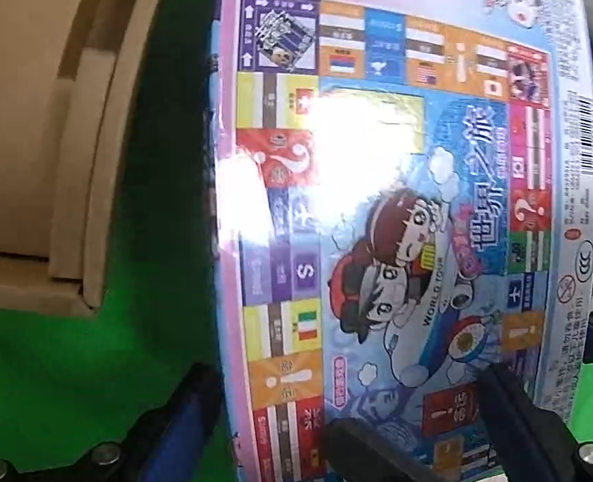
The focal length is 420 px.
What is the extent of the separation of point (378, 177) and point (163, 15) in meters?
0.11

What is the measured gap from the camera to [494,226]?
99 millimetres

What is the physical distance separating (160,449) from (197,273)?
7.8 cm

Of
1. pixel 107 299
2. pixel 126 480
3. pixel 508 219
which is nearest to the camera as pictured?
pixel 126 480

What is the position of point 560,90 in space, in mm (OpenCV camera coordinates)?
(74, -44, 97)

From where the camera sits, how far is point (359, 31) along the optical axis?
0.08m

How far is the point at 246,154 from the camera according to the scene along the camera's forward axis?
0.264 feet

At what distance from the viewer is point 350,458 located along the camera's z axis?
0.09 metres

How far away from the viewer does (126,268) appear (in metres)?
0.14

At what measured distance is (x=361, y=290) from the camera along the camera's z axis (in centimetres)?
9.2

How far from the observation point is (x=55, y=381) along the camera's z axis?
0.427 feet

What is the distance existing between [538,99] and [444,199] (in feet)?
0.14

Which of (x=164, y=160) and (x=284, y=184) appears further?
(x=164, y=160)

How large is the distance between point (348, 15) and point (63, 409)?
6.12 inches

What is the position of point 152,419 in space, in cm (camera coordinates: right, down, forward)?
(-3.5, 4.1, 8.8)

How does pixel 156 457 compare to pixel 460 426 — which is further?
pixel 460 426

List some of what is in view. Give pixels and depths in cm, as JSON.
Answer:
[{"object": "colourful board game box", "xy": [400, 191], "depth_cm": 9.0}]

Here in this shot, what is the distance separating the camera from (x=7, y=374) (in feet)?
0.40
